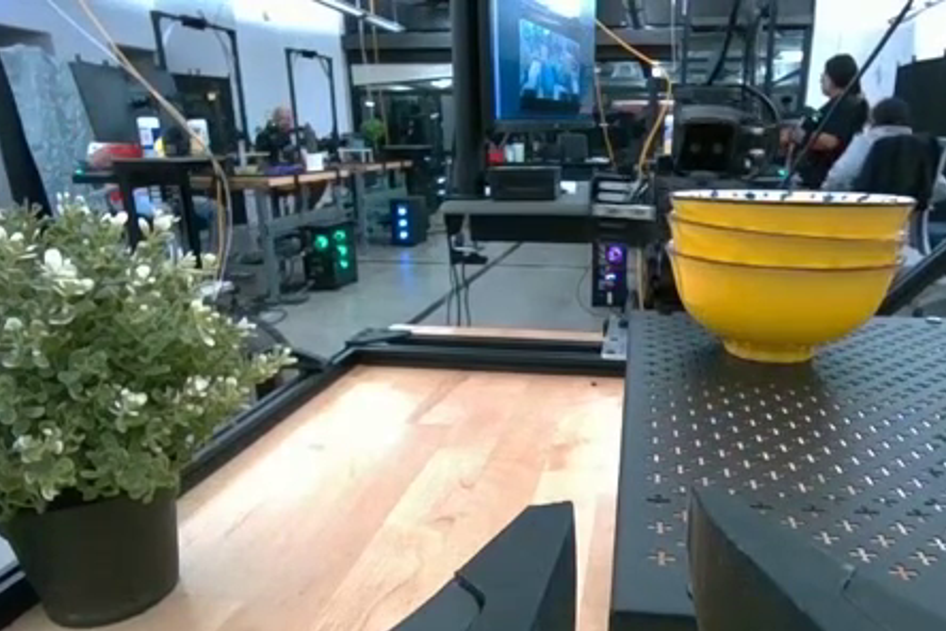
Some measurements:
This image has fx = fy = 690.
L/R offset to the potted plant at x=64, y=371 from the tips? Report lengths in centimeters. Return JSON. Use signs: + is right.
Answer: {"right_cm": -22}
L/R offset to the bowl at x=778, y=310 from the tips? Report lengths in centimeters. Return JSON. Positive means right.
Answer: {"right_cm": 9}
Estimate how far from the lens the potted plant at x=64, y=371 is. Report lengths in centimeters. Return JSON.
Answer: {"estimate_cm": 29}
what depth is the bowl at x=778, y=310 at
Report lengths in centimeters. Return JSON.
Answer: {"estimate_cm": 33}
